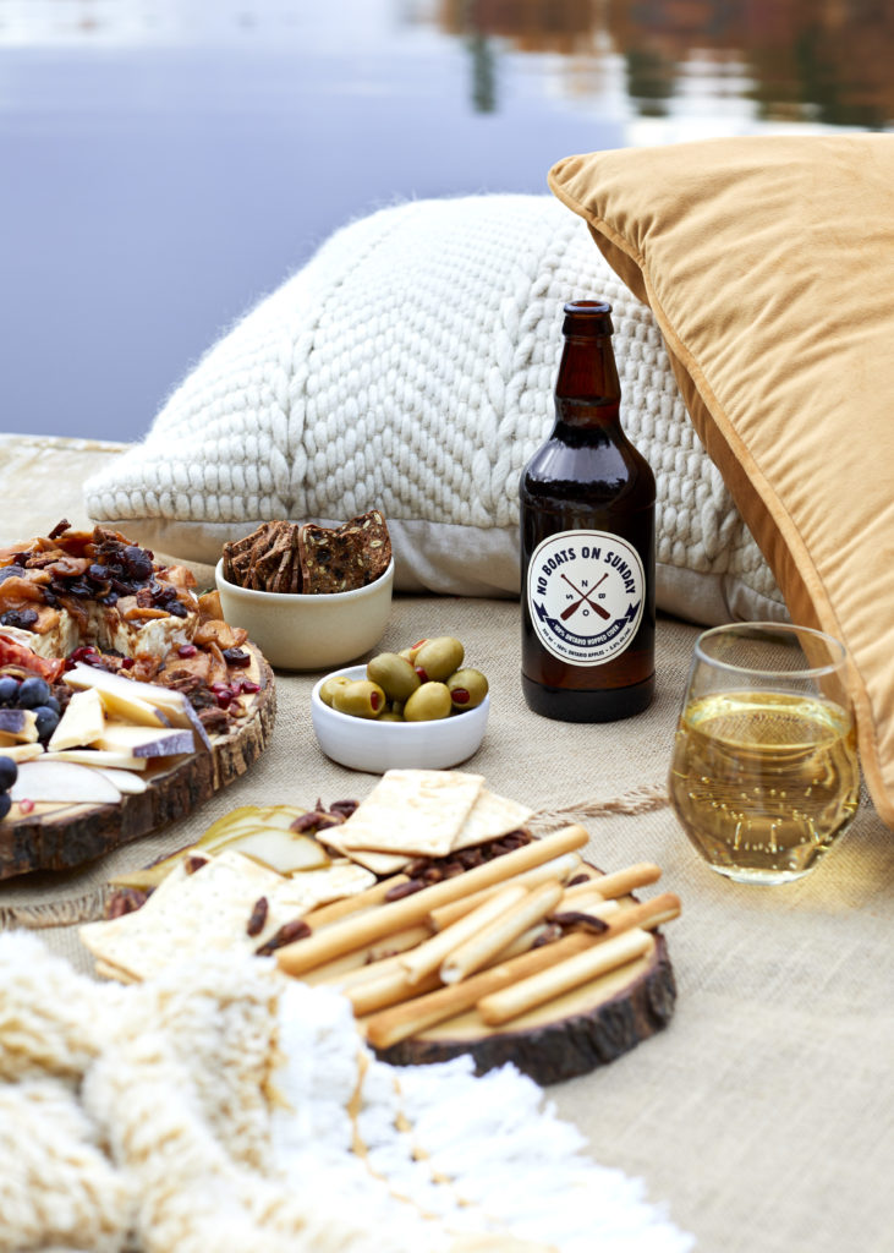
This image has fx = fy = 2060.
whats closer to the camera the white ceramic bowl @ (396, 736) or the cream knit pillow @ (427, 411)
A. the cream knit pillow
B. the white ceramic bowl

B

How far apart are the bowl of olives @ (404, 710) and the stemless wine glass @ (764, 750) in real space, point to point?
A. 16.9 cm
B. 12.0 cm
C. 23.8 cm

C

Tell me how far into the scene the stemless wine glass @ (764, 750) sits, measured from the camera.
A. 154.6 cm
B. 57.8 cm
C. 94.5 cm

C

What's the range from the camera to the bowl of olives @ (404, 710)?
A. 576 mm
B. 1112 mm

B

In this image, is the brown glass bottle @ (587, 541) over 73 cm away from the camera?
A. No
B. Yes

B

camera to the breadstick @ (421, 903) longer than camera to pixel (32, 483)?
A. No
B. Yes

A

